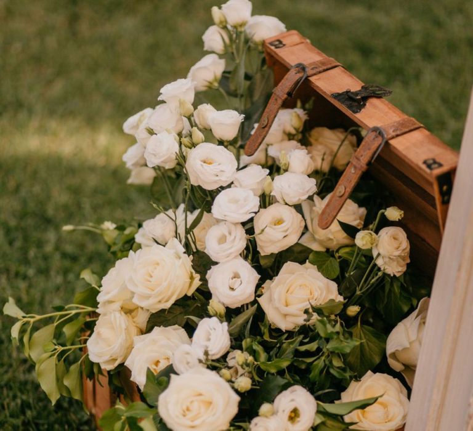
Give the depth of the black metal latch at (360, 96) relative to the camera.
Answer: roughly 1113 millimetres
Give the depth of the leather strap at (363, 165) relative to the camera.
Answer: roughly 1058 millimetres
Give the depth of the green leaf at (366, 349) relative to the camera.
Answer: roughly 1133 millimetres
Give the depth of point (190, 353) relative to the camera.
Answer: roughly 1033 millimetres
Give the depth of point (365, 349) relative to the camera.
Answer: roughly 1133 millimetres
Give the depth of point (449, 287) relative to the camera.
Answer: roughly 991 millimetres
